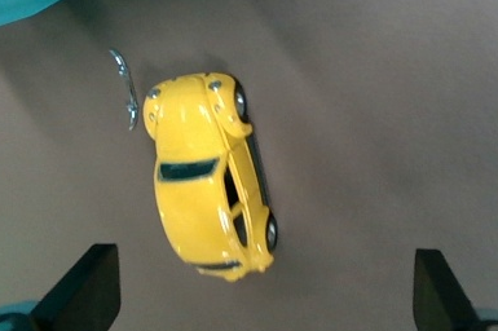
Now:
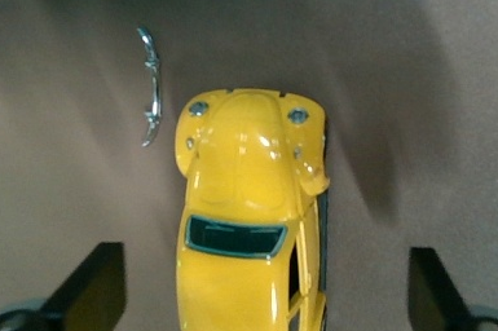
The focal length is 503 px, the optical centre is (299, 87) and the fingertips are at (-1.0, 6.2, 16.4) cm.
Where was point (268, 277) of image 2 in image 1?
[211, 189]
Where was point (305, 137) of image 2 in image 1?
[222, 98]
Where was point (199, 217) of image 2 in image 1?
[165, 163]
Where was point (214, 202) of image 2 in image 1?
[172, 151]
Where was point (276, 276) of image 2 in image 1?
[216, 188]
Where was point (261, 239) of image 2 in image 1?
[204, 168]
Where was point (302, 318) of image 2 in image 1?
[246, 219]
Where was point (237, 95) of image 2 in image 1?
[178, 80]
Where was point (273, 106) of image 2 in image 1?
[199, 82]
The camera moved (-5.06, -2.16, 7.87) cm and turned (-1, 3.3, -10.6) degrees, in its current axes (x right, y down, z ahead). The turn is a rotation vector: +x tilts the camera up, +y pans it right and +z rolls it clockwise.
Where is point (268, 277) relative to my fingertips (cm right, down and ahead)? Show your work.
Same point in image 1: (211, 189)
Lens distortion: small
With the camera's turn undone = (211, 189) rotated by (1, -3.3, 10.6) degrees = (165, 160)
Parallax in y = 160 - 277 = -117 px
Pixels from centre = 160 - 87 = 73 px
Depth = (focal length · move down - pixels from centre · move ahead) / parallax = (503 · (-2.16) - 73 · 7.87) / (-117) = (-1086.48 - 574.51) / (-117) = -1660.99 / (-117) = 14.2 cm
Right of the camera = (x - centre x) · depth / focal length = (268 - 299) · 14.2 / 503 = -0.9 cm
Down from the camera = (y - centre y) · depth / focal length = (277 - 87) · 14.2 / 503 = 5.4 cm
From the fingertips = (right, down, depth) - fingertips = (-0.9, 5.4, 14.2) - (-1.0, 6.2, 16.4) = (0.1, -0.8, -2.2) cm
Would the fingertips close on that exact spot? maybe
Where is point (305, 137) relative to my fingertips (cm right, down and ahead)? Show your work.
Same point in image 1: (222, 98)
Lens distortion: small
With the camera's turn undone = (222, 98) rotated by (1, -3.3, 10.6) degrees = (192, 72)
Parallax in x = 192 - 305 = -113 px
Pixels from centre = 192 - 299 = -107 px
Depth = (focal length · move right - pixels from centre · move ahead) / parallax = (503 · (-5.06) - (-107) · 7.87) / (-113) = (-2545.18 - (-842.09)) / (-113) = -1703.09 / (-113) = 15.1 cm
Right of the camera = (x - centre x) · depth / focal length = (305 - 299) · 15.1 / 503 = 0.2 cm
Down from the camera = (y - centre y) · depth / focal length = (137 - 87) · 15.1 / 503 = 1.5 cm
From the fingertips = (right, down, depth) - fingertips = (0.2, 1.5, 15.1) - (-1.0, 6.2, 16.4) = (1.2, -4.7, -1.3) cm
Would the fingertips close on that exact spot? no
